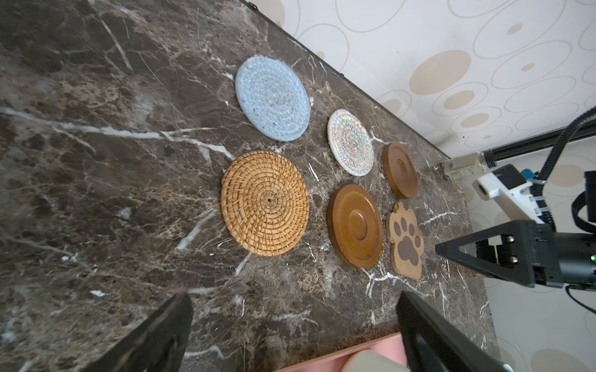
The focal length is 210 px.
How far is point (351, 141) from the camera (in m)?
0.337
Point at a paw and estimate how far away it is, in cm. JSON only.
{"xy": [404, 234], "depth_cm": 37.1}
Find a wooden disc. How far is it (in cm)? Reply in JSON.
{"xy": [354, 225], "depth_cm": 29.7}
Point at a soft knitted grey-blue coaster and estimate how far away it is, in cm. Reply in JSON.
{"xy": [272, 96], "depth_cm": 25.7}
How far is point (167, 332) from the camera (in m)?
0.073
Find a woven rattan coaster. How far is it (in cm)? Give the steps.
Location: (264, 188)
Edges: (261, 254), (268, 151)
Size in pixels = sqrt((268 - 261)^2 + (254 - 151)^2) = 103 px
True size: about 10.3 cm
Depth = focal length * true size / size in pixels = 210 * 10.3 / 103 = 21.0 cm
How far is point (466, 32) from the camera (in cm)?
35.1
